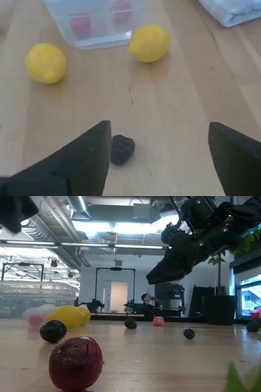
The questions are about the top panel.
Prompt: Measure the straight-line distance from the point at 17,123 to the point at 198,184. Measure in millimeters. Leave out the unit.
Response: 190

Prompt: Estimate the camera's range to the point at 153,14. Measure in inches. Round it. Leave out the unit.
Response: 14

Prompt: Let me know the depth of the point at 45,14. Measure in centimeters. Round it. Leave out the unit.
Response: 36

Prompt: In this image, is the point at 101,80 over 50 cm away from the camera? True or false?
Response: false

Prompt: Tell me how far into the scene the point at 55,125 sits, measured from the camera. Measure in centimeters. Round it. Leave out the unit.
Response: 24

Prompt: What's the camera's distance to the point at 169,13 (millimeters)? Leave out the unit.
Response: 343

